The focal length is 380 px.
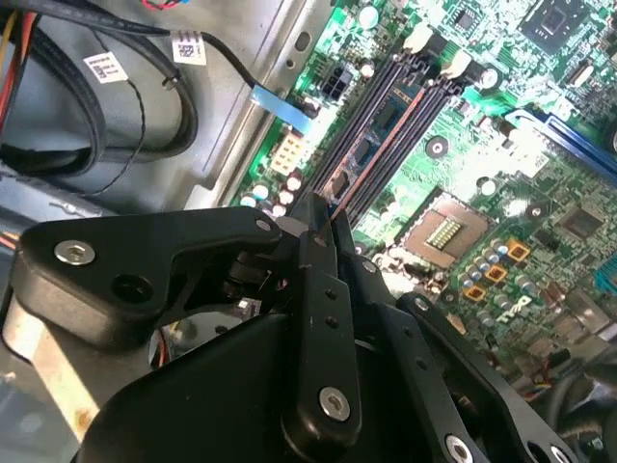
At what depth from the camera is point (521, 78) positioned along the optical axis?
7.13 inches

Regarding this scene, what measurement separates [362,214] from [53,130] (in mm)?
173

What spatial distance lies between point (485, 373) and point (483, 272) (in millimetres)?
156

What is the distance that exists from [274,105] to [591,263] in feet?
0.720

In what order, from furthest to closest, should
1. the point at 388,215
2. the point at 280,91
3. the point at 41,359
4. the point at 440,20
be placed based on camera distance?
the point at 388,215 → the point at 280,91 → the point at 440,20 → the point at 41,359

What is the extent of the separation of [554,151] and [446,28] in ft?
0.293

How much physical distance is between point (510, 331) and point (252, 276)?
232 millimetres

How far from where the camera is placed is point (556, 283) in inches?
9.63

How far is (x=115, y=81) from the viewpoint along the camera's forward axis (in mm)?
191

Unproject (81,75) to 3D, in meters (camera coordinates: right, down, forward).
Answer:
(-0.099, -0.068, 0.166)

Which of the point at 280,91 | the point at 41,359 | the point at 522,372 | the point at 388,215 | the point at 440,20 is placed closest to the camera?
the point at 41,359

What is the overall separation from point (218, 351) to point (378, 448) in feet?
0.109

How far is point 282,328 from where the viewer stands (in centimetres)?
8.5

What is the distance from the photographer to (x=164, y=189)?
0.736 ft

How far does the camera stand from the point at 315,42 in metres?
0.174

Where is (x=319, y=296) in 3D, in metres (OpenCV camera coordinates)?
(0.003, 0.015, 0.089)

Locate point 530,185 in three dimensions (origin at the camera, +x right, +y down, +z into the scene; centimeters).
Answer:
(12.4, -2.5, 21.0)

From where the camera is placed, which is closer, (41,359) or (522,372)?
(41,359)

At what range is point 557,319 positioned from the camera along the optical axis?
25.8 centimetres

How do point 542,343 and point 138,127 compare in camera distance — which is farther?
point 542,343

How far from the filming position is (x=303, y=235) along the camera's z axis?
0.124m

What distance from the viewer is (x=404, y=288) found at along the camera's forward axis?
238mm

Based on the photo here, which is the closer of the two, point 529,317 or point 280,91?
point 280,91
